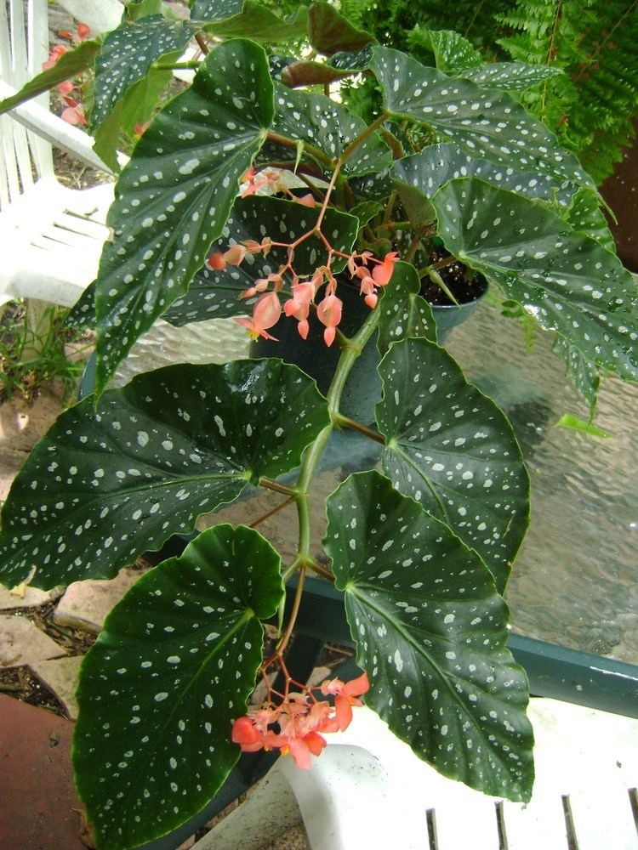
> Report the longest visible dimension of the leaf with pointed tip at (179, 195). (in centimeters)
around 18.3 cm
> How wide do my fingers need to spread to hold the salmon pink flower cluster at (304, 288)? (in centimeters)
around 9.5 cm
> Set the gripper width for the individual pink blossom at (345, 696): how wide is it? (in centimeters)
around 2.0 cm
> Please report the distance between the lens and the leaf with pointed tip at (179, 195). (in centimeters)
around 54.3 cm
